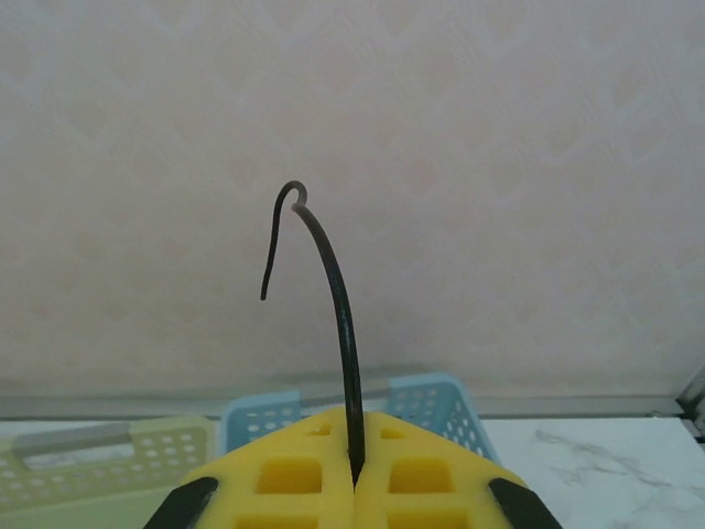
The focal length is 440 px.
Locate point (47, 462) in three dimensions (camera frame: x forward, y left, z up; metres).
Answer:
(0.343, 0.243, -0.155)

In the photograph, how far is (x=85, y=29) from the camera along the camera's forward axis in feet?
0.806

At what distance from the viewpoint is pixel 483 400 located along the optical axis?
485 millimetres

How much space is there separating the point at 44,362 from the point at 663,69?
0.570m

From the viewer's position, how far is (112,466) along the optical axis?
0.351m

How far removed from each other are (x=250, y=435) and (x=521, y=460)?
0.263 m

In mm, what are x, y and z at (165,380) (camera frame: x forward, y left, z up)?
(451, 195, -118)

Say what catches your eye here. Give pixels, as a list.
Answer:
- lone black cable (335, 287)

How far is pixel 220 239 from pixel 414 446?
29.6cm

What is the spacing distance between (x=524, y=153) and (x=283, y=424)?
0.294m

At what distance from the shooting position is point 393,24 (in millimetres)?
254

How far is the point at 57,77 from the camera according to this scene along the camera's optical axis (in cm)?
26.1

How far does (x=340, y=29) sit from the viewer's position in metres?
0.253

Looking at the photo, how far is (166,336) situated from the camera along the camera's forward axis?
0.409 meters

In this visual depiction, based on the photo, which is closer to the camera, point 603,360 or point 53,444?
point 53,444

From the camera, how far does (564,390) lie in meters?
0.500

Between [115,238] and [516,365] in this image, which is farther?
[516,365]

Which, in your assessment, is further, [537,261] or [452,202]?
[537,261]
